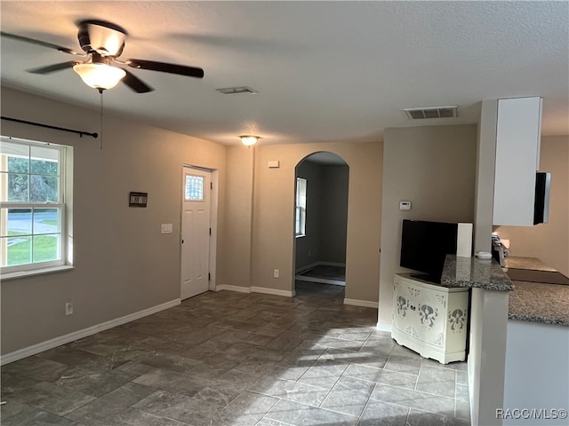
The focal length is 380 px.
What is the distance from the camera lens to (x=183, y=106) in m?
3.68

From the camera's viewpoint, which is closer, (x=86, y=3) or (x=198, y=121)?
(x=86, y=3)

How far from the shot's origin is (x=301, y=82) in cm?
287

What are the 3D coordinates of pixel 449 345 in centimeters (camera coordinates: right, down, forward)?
(157, 127, 358)

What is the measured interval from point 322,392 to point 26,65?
3302mm

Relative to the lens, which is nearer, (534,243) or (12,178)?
(12,178)

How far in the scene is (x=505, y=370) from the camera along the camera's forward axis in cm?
215

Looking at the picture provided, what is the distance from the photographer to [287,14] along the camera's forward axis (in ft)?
5.95

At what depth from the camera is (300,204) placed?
8438 mm

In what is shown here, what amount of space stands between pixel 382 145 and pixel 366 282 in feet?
6.56

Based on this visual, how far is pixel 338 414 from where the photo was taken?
8.72 ft

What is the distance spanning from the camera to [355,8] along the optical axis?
1736 mm

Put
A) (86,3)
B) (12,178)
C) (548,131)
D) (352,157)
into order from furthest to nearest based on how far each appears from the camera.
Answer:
(352,157)
(548,131)
(12,178)
(86,3)

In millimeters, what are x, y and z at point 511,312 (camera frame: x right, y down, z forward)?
(1310, 577, 2164)

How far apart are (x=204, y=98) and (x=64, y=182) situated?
1.79 meters

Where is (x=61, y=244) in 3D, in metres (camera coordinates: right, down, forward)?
(-2.30, 0.33, 3.88)

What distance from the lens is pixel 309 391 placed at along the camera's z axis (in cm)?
298

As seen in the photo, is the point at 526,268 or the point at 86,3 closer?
the point at 86,3

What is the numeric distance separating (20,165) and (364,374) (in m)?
3.68

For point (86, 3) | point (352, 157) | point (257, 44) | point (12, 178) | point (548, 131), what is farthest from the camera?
point (352, 157)

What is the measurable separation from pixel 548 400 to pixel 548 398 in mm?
18

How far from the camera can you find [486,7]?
5.61 ft

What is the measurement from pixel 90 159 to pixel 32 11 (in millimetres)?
2344
